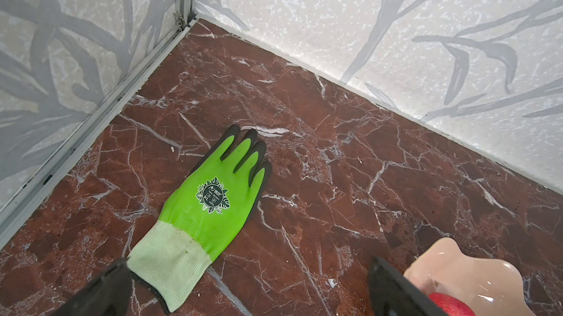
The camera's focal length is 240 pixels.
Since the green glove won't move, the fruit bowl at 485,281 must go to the left in the image to meet it.
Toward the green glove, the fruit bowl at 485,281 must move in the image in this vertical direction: up.
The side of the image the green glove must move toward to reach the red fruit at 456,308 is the right.
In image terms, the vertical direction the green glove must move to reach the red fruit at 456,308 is down.
